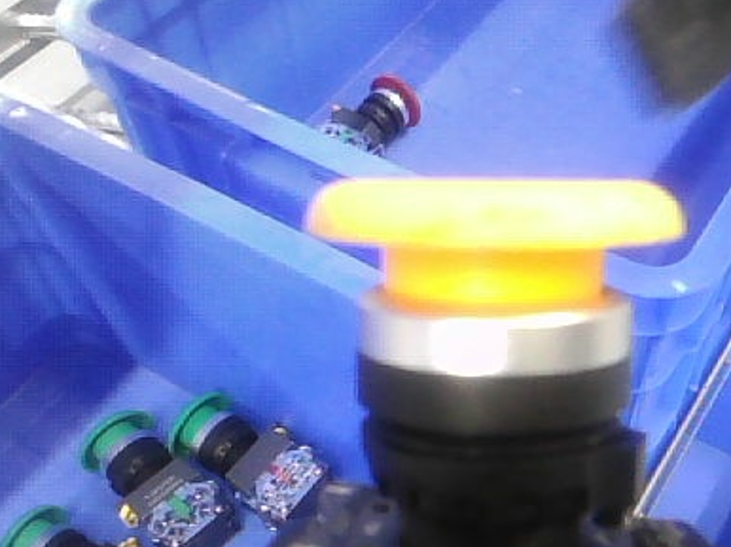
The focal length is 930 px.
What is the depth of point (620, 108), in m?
0.624
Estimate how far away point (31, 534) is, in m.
0.413
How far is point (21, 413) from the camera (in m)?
0.482
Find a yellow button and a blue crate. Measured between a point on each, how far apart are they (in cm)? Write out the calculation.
Yellow button: at (491, 243), depth ≈ 9.0 cm
Blue crate: at (67, 282), depth ≈ 46.2 cm
Offset in the image plane ≈ 20.8 cm
Depth offset = 46.2 − 9.0 = 37.2 cm
Distance = √(offset in the image plane² + depth offset²) = √(20.8² + 37.2²) = 42.6 cm
